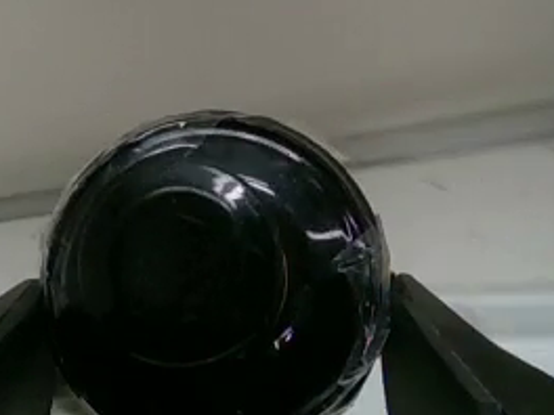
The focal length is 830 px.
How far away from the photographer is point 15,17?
0.455 m

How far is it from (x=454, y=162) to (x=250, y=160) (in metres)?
0.439

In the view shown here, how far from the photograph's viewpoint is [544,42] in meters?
0.521

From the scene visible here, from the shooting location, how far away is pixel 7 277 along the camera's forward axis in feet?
1.852

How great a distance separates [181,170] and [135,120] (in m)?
0.427

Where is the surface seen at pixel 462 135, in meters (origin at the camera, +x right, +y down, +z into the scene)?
(0.126, -0.050, 0.568)

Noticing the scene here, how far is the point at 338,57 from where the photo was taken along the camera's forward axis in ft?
1.681

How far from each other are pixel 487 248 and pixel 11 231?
1.070 feet

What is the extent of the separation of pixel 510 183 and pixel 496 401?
46.9cm

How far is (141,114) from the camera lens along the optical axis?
1.774 ft

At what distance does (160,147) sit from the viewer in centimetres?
13.4

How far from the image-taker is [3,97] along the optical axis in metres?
0.513

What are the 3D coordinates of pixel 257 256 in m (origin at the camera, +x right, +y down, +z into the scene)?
(-0.003, 0.008, 0.130)

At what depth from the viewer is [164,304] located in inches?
5.15

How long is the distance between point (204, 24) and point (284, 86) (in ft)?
0.258

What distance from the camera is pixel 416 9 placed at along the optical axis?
48.2 centimetres

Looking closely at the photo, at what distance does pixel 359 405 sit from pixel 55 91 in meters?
0.265

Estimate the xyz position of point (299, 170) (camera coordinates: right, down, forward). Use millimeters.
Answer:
(3, -6, 135)
